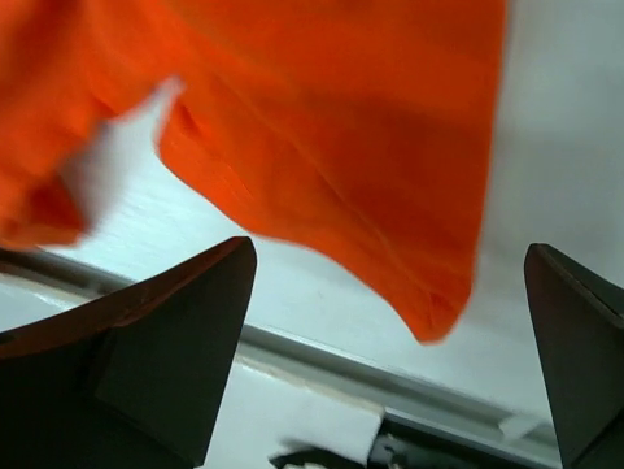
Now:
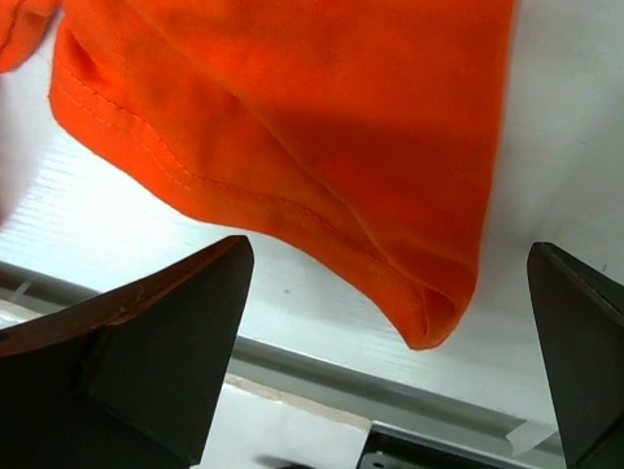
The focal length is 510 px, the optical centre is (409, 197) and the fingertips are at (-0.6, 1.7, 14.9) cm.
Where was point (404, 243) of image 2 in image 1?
[415, 255]
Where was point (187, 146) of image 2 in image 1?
[256, 181]
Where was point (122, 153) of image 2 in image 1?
[210, 187]
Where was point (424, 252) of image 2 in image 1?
[430, 264]
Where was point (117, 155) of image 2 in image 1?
[206, 188]
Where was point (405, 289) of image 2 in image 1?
[415, 293]
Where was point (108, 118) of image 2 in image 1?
[201, 161]
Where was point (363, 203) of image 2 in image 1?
[384, 224]
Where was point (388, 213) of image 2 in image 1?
[405, 236]
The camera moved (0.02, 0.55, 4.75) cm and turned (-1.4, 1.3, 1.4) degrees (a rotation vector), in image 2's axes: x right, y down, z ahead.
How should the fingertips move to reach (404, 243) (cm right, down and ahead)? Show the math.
Same point in image 1: (415, 255)
Lens distortion: small
With the camera's turn undone = (415, 255) rotated by (1.4, -1.3, -1.4) degrees = (405, 242)
Shift in x = 405 - 404 = 1 px, too small to triangulate
Estimated depth ≈ 14.6 cm
Right of the camera = (x - centre x) * depth / focal length = (404 - 409) * 14.6 / 510 = -0.1 cm
Down from the camera = (y - centre y) * depth / focal length = (243 - 197) * 14.6 / 510 = 1.3 cm
From the fingertips = (right, down, depth) - fingertips = (-0.1, 1.3, 14.6) - (-0.6, 1.7, 14.9) = (0.5, -0.4, -0.3) cm
Between the fingers? yes
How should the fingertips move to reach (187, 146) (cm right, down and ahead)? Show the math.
Same point in image 1: (256, 181)
Lens distortion: small
With the camera's turn undone = (256, 181) rotated by (1.4, -1.3, -1.4) degrees = (243, 172)
Shift in x = 243 - 187 = 56 px
Pixels from centre = 243 - 409 = -166 px
Depth = (focal length * move right - pixels from centre * move ahead) / shift = (510 * 0.02 - (-166) * 4.75) / 56 = (10.2 - (-788.5)) / 56 = 798.7 / 56 = 14.3 cm
Right of the camera = (x - centre x) * depth / focal length = (187 - 409) * 14.3 / 510 = -6.2 cm
Down from the camera = (y - centre y) * depth / focal length = (146 - 197) * 14.3 / 510 = -1.4 cm
From the fingertips = (right, down, depth) - fingertips = (-6.2, -1.4, 14.3) - (-0.6, 1.7, 14.9) = (-5.6, -3.1, -0.6) cm
Between the fingers? no
